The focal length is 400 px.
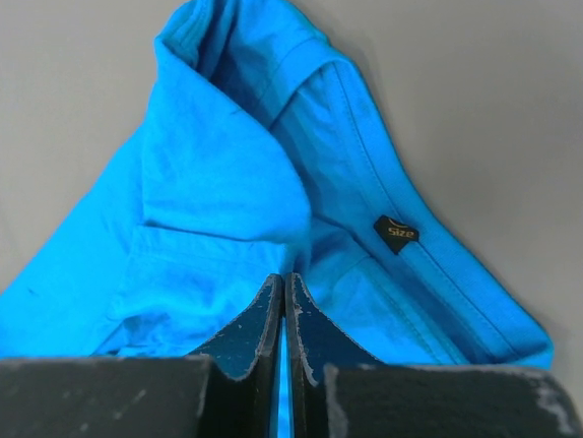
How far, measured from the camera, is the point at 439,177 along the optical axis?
0.544ft

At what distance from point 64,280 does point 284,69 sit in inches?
11.28

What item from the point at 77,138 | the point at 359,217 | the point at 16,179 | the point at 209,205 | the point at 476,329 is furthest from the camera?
the point at 16,179

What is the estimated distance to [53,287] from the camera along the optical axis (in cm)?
36.5

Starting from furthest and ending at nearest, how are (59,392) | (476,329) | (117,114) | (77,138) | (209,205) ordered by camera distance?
(77,138), (117,114), (209,205), (476,329), (59,392)

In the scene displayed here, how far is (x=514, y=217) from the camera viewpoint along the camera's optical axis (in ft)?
0.500

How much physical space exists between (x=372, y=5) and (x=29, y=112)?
12.73 inches

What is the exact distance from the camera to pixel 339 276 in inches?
7.25

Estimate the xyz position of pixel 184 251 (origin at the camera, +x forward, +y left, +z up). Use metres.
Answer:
(0.238, 0.064, -0.019)

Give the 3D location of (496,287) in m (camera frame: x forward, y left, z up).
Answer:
(0.155, -0.081, -0.027)

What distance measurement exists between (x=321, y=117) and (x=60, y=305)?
12.39 inches

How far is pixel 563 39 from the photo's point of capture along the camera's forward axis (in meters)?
0.137

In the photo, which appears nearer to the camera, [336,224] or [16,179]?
[336,224]

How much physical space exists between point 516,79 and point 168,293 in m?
0.208

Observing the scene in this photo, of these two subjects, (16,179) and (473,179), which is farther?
(16,179)

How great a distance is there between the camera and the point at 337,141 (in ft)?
0.613

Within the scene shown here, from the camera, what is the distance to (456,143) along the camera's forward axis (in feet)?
0.527

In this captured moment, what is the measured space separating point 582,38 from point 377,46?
0.074 m

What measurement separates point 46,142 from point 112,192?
11.8 centimetres

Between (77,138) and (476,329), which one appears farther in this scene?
(77,138)

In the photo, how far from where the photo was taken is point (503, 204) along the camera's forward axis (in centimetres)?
15.4

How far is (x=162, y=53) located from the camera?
17.4 centimetres

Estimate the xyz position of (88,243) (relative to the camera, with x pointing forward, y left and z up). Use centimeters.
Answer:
(31.5, 16.1, -1.9)
